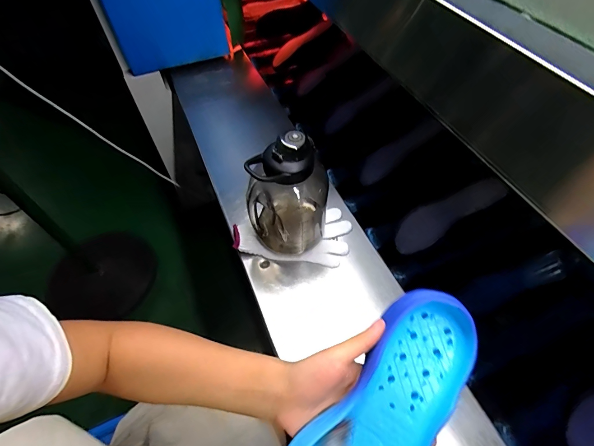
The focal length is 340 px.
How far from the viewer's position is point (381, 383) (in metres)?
0.291

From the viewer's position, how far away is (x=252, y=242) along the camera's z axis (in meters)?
0.629

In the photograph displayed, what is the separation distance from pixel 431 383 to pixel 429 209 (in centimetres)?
45.5

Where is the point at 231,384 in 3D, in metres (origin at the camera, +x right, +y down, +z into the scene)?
(-0.058, 0.142, 0.299)

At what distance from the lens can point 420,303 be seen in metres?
0.292

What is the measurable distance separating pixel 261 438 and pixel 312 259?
0.289m

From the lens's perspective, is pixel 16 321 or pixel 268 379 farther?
pixel 268 379

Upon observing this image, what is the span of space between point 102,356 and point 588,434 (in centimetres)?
65.4

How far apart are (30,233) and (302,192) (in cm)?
169.3

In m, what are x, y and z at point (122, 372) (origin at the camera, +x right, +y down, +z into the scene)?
(-0.162, 0.138, 0.316)

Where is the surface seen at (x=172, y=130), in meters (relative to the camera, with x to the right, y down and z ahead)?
(-0.420, -0.311, 1.148)

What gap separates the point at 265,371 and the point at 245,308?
148.8 centimetres

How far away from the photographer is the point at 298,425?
0.288m

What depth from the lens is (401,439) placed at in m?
0.280

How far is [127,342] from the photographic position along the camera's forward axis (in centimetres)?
32.1

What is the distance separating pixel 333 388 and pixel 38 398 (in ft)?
0.720

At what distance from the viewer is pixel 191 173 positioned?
129.1cm

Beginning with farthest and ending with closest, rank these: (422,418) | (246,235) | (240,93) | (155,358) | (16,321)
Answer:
(240,93) > (246,235) > (155,358) > (422,418) > (16,321)

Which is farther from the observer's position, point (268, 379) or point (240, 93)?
point (240, 93)

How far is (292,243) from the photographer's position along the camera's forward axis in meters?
0.608

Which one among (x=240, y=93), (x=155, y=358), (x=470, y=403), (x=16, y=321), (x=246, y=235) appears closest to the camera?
(x=16, y=321)

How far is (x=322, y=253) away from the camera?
2.056 feet

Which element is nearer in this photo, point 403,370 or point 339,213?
point 403,370
